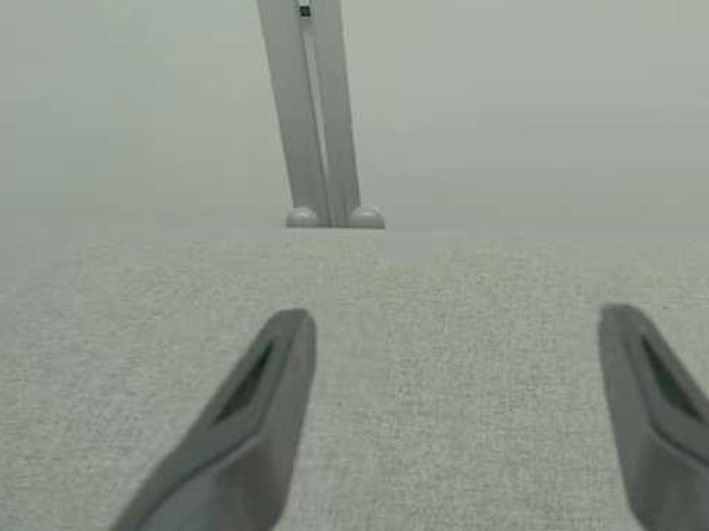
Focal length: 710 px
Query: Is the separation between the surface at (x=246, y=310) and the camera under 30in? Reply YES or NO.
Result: YES
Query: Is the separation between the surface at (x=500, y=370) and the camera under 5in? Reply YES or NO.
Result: NO
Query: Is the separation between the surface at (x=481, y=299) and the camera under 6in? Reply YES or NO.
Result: NO
